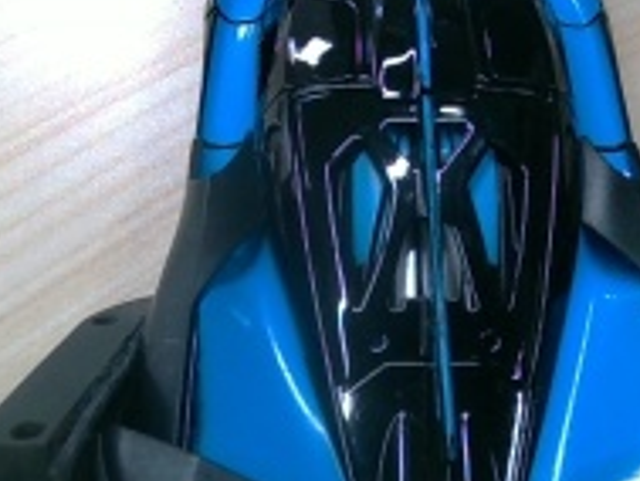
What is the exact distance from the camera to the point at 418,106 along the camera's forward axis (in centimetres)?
8.2

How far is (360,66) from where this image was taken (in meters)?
0.085

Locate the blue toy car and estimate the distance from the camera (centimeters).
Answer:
(428, 232), 7.6 centimeters

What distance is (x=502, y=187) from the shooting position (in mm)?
79

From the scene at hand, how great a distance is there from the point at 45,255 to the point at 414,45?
0.073m

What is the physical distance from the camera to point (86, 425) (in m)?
0.064

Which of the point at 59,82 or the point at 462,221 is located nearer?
the point at 462,221

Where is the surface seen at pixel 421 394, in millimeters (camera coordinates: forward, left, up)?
(69, -10, -15)

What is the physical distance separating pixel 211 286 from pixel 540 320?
3.4 cm

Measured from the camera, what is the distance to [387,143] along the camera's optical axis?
81 millimetres

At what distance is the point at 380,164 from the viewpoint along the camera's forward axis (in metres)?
0.080

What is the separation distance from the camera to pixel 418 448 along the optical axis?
67 mm

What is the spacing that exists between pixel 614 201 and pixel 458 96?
2.1cm

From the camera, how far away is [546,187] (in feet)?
0.261

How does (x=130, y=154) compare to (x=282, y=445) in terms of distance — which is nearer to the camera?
(x=282, y=445)

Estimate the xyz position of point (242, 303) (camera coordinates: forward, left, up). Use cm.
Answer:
(7.6, 0.8, -0.7)

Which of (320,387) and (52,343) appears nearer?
(320,387)

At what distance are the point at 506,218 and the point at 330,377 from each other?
25mm
